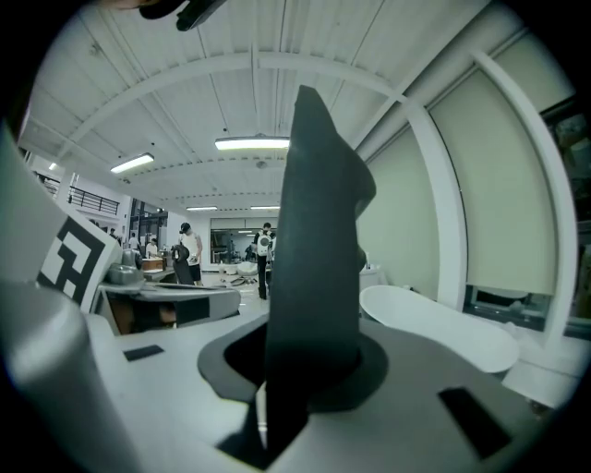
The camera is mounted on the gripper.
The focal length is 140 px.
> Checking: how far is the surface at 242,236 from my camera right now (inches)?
about 186.3 inches
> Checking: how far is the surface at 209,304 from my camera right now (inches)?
about 4.3 inches
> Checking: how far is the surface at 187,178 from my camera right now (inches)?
about 112.1 inches
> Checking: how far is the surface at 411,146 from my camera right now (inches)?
about 48.3 inches
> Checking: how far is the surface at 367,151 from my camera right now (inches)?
about 75.2 inches
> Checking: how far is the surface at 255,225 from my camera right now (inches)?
about 183.9 inches
